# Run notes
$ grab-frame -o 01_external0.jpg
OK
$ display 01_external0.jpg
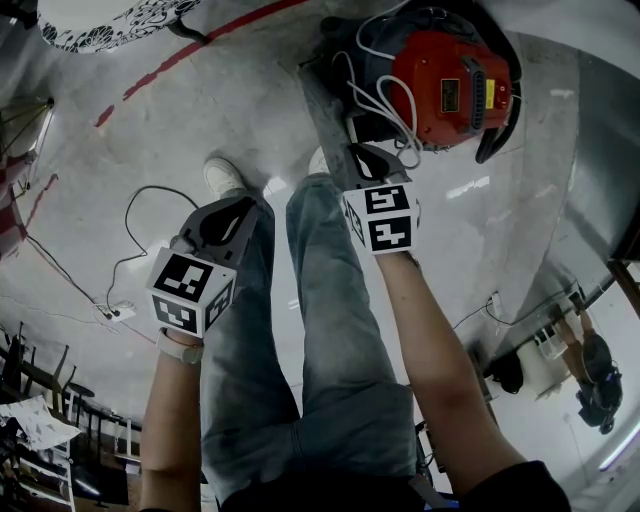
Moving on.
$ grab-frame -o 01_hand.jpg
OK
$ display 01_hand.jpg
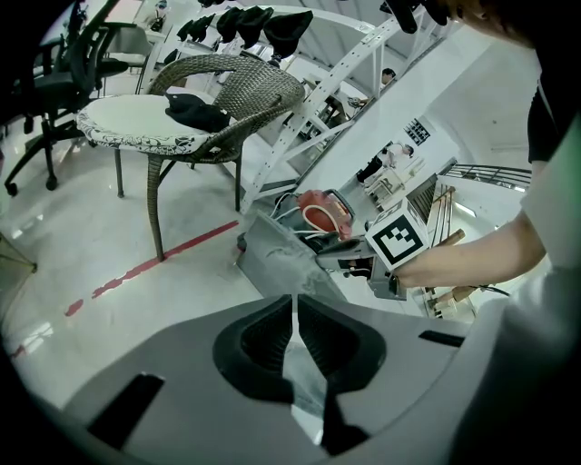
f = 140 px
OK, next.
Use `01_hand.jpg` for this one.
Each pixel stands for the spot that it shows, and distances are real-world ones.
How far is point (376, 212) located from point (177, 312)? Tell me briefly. About 305.3 cm apart.
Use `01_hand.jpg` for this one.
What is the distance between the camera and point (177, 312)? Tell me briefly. That's 32.7 cm.
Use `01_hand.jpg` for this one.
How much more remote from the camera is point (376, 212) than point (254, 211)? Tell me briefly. 169.6 cm farther.
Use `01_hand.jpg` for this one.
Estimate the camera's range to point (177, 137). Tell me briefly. 16.6 cm, roughly.
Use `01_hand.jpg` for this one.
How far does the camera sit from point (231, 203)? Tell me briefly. Depth: 72.6 cm.
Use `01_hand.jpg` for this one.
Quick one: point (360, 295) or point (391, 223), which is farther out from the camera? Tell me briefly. Point (360, 295), it's more distant.
